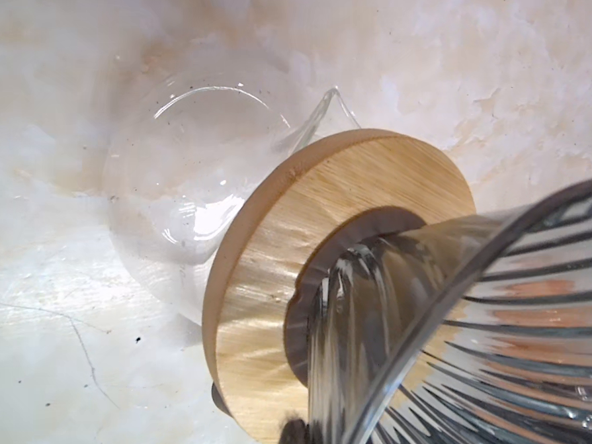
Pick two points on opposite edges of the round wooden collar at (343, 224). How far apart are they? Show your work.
True size ≈ 8.5 cm
Edges: (212, 381), (416, 139)
Size in pixels = √((416 − 212)² + (381 − 139)²) = 317 px
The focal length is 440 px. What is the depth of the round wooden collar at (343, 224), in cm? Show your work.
Depth = focal length × true size / size in pixels = 440 × 8.5 / 317 = 11.8 cm
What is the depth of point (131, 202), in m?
0.213
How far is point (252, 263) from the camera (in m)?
0.111
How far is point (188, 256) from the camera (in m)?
0.235
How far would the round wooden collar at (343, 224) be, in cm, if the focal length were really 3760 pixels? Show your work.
Depth = focal length × true size / size in pixels = 3760 × 8.5 / 317 = 100.8 cm
